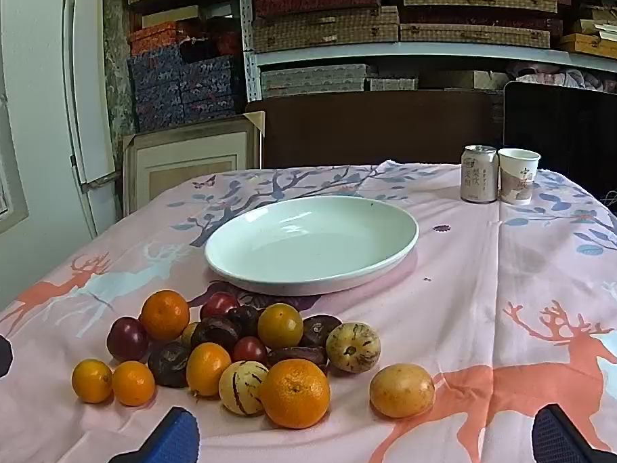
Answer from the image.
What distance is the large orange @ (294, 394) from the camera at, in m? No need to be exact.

0.26 m

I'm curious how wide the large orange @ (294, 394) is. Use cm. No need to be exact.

5 cm

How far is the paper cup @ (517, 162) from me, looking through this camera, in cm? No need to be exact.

62 cm

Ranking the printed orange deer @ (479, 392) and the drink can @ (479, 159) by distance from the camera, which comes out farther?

the drink can

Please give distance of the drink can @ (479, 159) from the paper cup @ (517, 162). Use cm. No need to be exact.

6 cm

